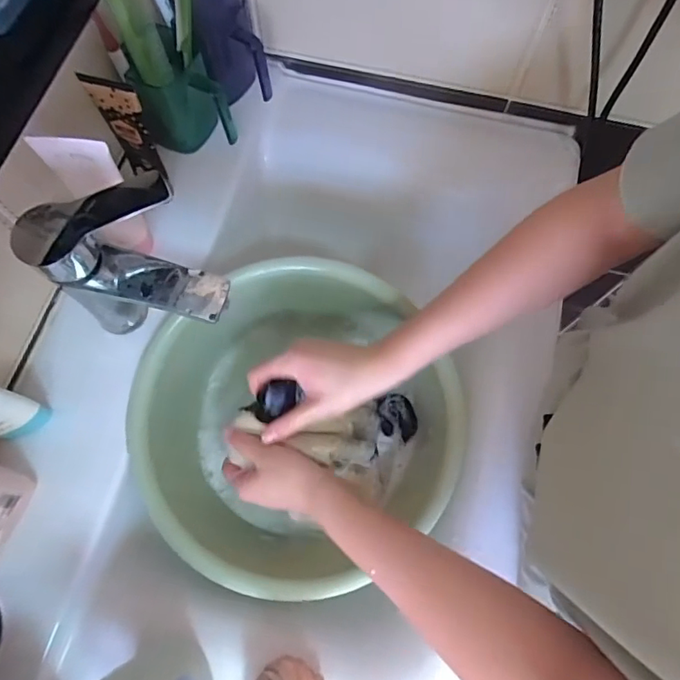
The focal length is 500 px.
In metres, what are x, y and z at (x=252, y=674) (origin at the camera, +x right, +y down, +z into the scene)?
(-0.073, 0.278, 0.412)

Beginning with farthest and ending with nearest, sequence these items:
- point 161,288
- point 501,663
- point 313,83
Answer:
point 313,83, point 161,288, point 501,663

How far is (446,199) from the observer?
608 millimetres

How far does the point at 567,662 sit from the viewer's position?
30.0 cm

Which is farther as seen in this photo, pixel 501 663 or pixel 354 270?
pixel 354 270

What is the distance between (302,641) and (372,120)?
56.3cm

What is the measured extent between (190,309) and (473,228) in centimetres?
37.6

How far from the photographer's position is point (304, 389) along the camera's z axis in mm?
423

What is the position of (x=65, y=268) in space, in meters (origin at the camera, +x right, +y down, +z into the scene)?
(-0.206, -0.054, 0.371)

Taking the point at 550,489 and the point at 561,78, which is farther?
the point at 561,78

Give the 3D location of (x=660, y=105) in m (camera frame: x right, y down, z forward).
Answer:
(0.341, -0.250, 0.528)

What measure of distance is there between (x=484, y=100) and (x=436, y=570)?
51.3 cm

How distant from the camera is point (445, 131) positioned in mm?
605

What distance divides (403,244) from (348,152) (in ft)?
0.431

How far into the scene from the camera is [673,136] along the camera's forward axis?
28.7 centimetres

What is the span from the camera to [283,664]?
39.3 cm

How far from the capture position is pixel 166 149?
55.8 centimetres

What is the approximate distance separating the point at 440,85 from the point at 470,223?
0.164 m

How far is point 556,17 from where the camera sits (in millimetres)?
481

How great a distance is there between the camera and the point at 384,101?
1.997 ft

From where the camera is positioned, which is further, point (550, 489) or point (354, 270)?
point (354, 270)

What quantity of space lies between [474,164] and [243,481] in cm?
44.8

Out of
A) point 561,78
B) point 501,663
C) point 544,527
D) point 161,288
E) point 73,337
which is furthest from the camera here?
point 561,78
